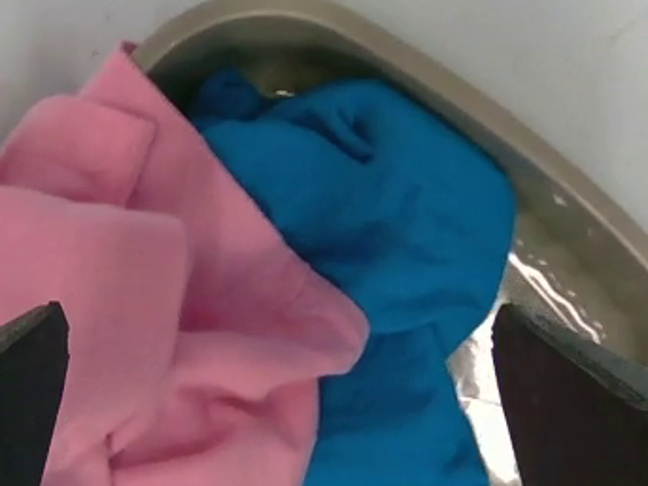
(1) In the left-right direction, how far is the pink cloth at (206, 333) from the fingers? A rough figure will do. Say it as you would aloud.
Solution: Twenty-four millimetres to the left
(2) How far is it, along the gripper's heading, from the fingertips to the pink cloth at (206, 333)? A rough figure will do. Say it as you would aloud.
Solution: Forty-seven millimetres
